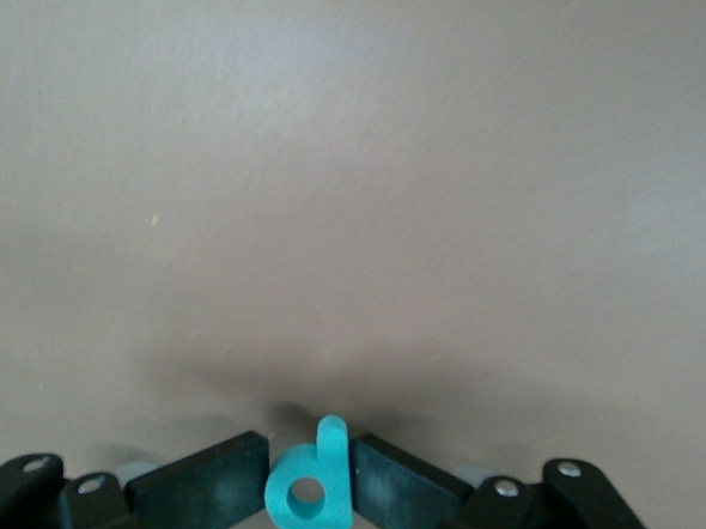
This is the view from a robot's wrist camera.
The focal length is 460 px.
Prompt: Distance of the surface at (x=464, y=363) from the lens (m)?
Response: 0.151 m

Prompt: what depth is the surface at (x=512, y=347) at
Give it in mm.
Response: 151 mm

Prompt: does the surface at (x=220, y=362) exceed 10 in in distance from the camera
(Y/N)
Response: N

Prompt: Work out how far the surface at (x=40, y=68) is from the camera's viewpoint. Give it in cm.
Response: 13.9 cm

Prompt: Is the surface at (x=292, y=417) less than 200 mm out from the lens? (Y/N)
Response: Y

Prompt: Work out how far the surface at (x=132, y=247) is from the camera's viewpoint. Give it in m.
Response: 0.143 m

